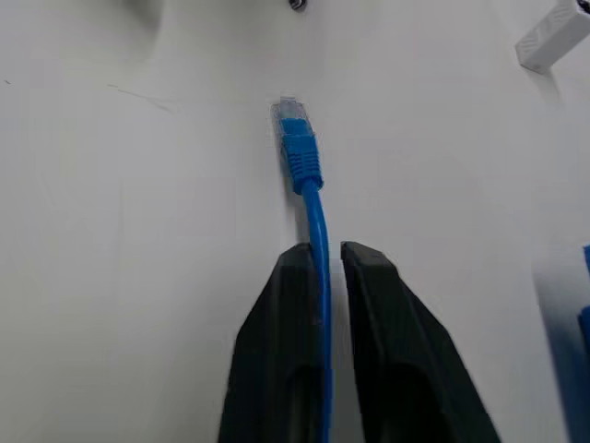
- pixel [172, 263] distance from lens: 10 centimeters
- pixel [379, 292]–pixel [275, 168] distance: 6 centimeters
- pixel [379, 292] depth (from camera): 7 centimeters
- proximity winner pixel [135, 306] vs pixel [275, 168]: Pixel [135, 306]
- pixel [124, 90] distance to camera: 11 centimeters
